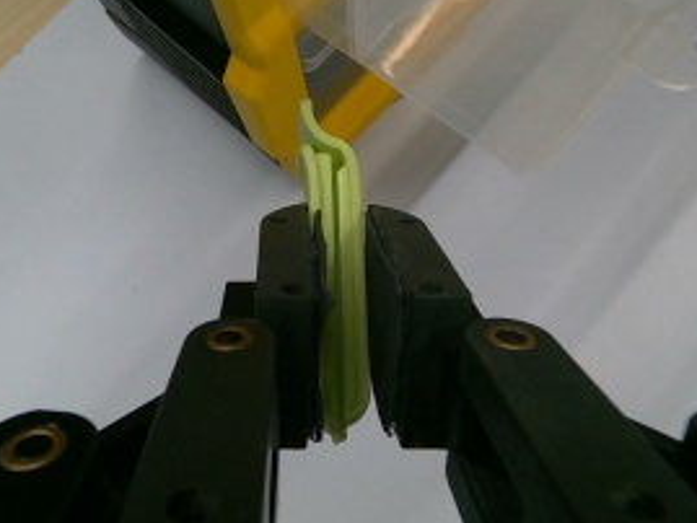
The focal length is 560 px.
Prompt: Estimate how far from the lens the green clip @ (338, 293) is. Answer in a sentence.
Response: Its depth is about 0.093 m.

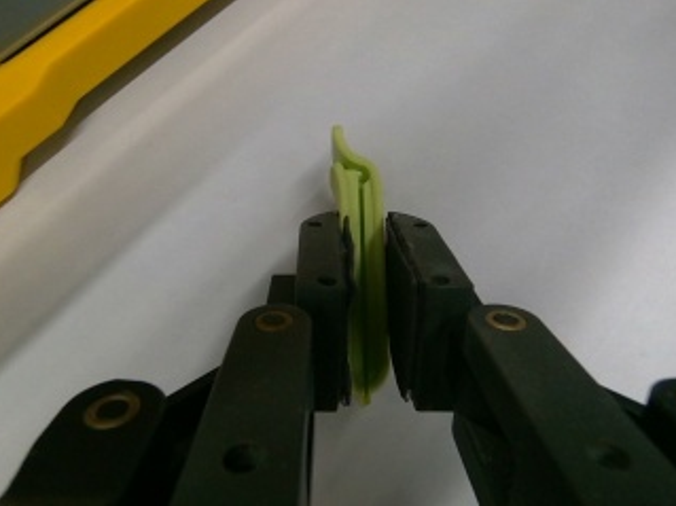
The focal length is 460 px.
Prompt: Estimate how far from the lens the small light-green plastic clip @ (365, 261) is. Answer in a sentence.
Response: Its depth is about 0.094 m.

